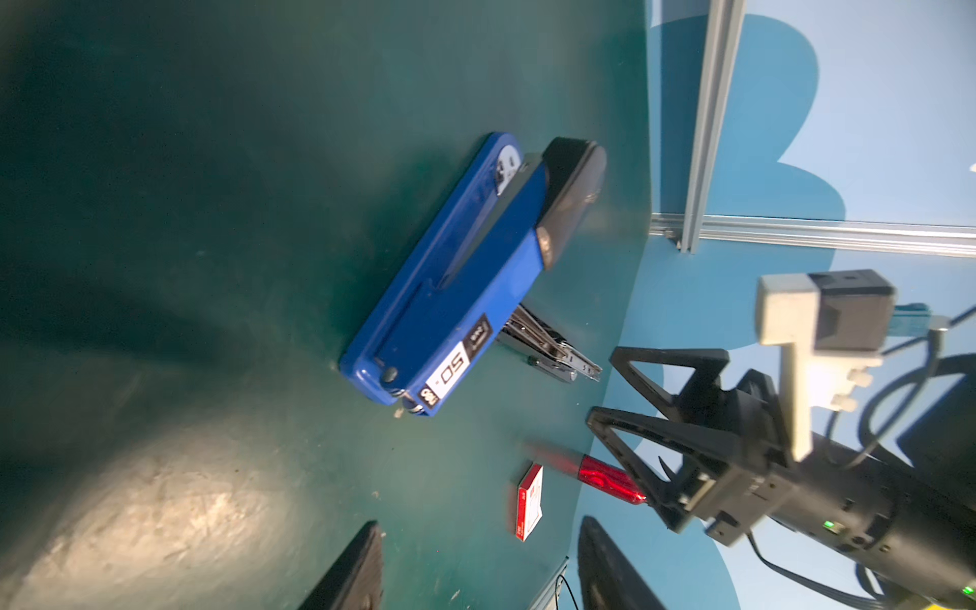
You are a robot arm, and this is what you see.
<question>How does the arm need to move the fingertips, in the gripper frame, to reach the stapler at 506,221 (m)? Roughly is fine.</question>
<answer>0.01 metres right / 0.06 metres up / 0.09 metres forward</answer>
